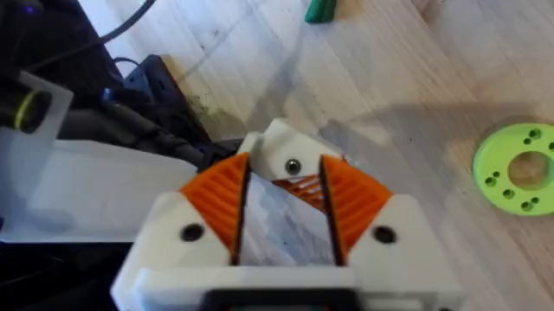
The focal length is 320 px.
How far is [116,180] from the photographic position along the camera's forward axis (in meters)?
0.183

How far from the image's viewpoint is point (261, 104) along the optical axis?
396mm

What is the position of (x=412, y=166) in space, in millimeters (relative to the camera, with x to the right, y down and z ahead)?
(145, 17, 348)

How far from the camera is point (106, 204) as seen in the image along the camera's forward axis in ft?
0.592

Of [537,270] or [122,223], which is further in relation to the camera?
[537,270]

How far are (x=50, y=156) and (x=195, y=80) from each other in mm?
283

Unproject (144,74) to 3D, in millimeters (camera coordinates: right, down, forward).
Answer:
(-187, -106, 437)

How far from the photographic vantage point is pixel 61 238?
0.171 meters

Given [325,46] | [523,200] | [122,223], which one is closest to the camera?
[122,223]

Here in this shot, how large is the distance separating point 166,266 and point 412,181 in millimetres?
306

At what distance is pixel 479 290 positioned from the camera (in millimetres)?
342

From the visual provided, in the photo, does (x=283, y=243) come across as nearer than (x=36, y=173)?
No

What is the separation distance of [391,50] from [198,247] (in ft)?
1.010

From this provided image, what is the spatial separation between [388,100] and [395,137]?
0.042 metres

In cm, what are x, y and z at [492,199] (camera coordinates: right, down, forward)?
(20.8, 4.7, 31.1)

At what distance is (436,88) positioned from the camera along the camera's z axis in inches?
13.04

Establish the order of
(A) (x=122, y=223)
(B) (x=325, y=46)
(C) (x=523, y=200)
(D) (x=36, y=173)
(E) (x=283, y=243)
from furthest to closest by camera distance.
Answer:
(E) (x=283, y=243) > (B) (x=325, y=46) > (C) (x=523, y=200) > (A) (x=122, y=223) > (D) (x=36, y=173)

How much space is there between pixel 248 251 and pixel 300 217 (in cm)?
9.1

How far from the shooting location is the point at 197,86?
422 millimetres

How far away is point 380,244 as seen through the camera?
11.4cm

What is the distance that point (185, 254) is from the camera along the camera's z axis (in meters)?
0.109

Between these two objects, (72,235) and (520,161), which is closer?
(72,235)

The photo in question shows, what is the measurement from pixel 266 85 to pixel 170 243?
30.0 centimetres
